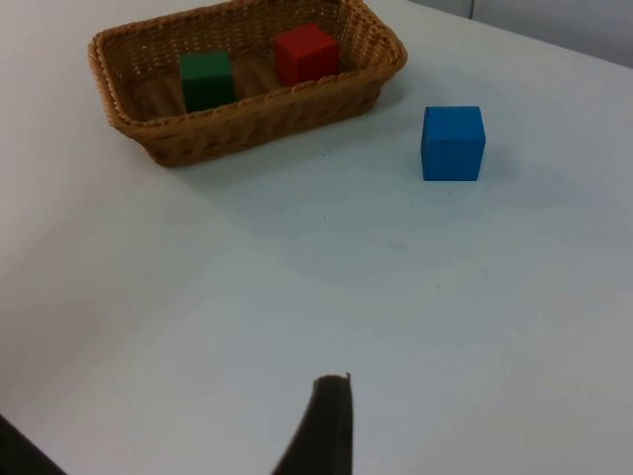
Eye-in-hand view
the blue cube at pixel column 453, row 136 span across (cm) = 5.4
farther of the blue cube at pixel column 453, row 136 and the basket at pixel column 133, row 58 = basket
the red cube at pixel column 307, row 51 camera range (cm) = 60.3
